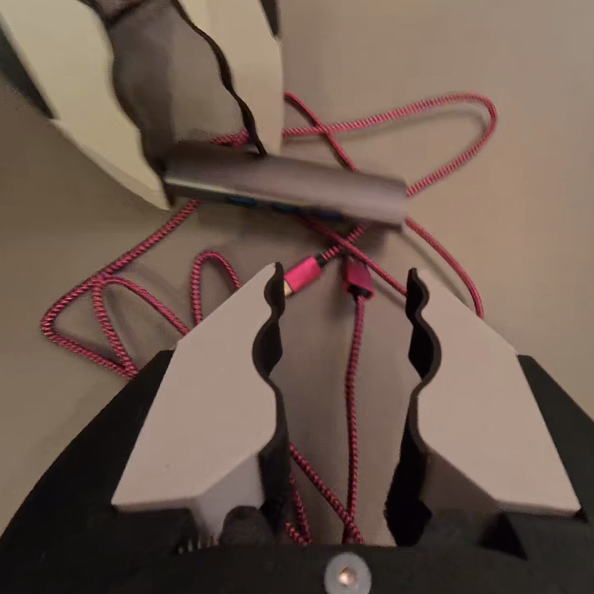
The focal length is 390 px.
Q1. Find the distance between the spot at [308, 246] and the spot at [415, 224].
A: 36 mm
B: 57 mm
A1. B: 57 mm

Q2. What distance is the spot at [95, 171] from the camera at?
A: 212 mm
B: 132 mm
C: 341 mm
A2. A: 212 mm

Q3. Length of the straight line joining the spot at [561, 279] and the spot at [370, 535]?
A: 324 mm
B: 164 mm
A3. B: 164 mm

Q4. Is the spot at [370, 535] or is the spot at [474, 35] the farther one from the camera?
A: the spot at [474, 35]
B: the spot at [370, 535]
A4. A: the spot at [474, 35]

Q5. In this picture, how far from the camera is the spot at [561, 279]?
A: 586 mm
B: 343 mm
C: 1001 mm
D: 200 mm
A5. D: 200 mm

